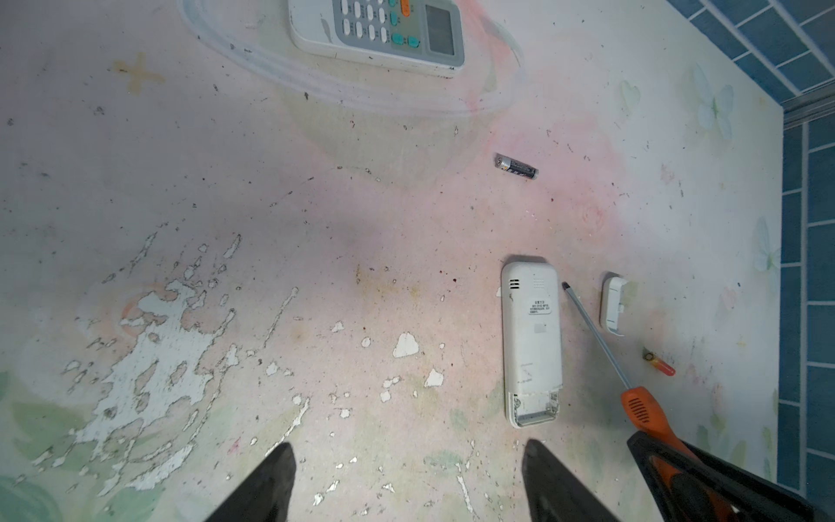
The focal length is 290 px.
Suppose the orange-gold battery at <650, 357> is to be moved into the white remote control's column of the photo. Is the needed shift toward the left?
=> yes
For the orange-gold battery at <650, 357> and the white remote control to be equally far from the camera by moving only the white remote control, should the white remote control go away from the camera or toward the camera?
=> away from the camera
Turn this photo 90° to the right: does the orange-gold battery at <650, 357> end up above or below the white remote control?
=> below
If the white remote control gets picked up only if it is not farther from the camera than the orange-gold battery at <650, 357>, does the white remote control get picked up?
=> yes
Suppose the image is a map with north at the bottom. Is the white remote control north of the orange-gold battery at <650, 357>?
=> no
Pushing a blind up over this picture from the bottom, which disappears first: the orange-gold battery at <650, 357> or the white remote control?
=> the orange-gold battery
